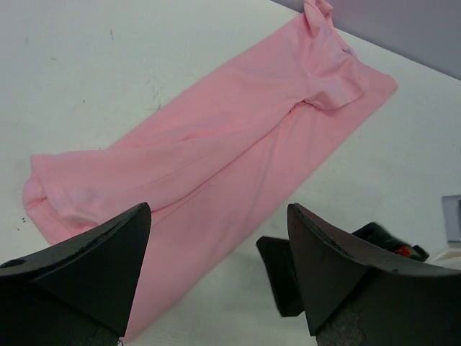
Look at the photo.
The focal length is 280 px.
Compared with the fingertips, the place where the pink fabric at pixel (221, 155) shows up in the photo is higher.
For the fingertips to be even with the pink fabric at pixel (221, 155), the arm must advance 7.6 inches.
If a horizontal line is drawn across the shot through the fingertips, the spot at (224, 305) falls below it.
